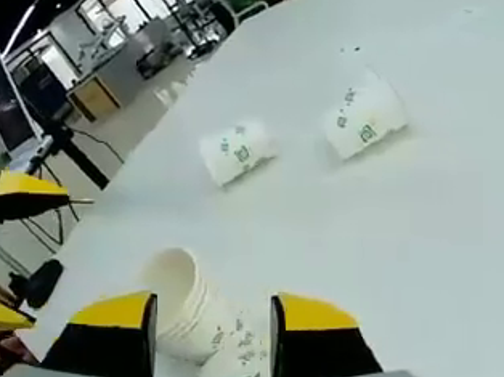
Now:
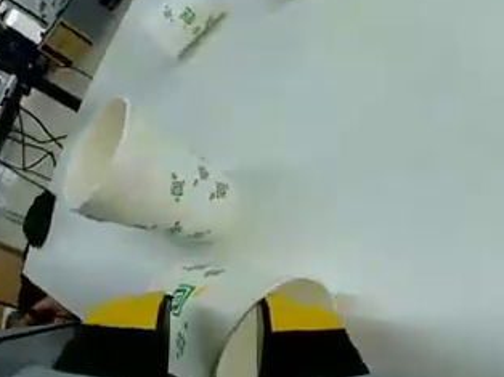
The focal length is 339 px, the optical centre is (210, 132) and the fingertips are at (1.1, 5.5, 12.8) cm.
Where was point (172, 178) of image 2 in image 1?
[217, 330]
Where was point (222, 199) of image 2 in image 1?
[248, 347]
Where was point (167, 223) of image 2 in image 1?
[199, 360]
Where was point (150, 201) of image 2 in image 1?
[193, 342]
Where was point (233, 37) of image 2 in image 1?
[281, 185]
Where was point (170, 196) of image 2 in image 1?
[211, 343]
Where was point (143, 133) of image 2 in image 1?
[209, 301]
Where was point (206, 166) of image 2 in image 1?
[242, 318]
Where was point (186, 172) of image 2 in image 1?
[228, 324]
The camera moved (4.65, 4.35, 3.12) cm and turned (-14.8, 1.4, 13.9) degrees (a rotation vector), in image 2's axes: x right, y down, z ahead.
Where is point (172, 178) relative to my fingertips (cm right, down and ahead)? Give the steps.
Match in image 1: (217, 330)
Lens distortion: too large to triangulate
Depth by eye ≈ 18.4 cm
Right of the camera = (x - centre x) * depth / focal length = (172 - 210) * 18.4 / 339 = -2.1 cm
Down from the camera = (y - centre y) * depth / focal length = (178 - 132) * 18.4 / 339 = 2.5 cm
From the fingertips = (right, down, depth) - fingertips = (-2.1, 2.5, 18.4) - (1.1, 5.5, 12.8) = (-3.2, -3.0, 5.6) cm
Between the fingers? no
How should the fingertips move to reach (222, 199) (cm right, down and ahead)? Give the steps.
Match in image 1: (248, 347)
Lens distortion: too large to triangulate
Depth by eye ≈ 21.3 cm
Right of the camera = (x - centre x) * depth / focal length = (222 - 210) * 21.3 / 339 = 0.8 cm
Down from the camera = (y - centre y) * depth / focal length = (199 - 132) * 21.3 / 339 = 4.2 cm
From the fingertips = (right, down, depth) - fingertips = (0.8, 4.2, 21.3) - (1.1, 5.5, 12.8) = (-0.3, -1.3, 8.5) cm
Between the fingers? no
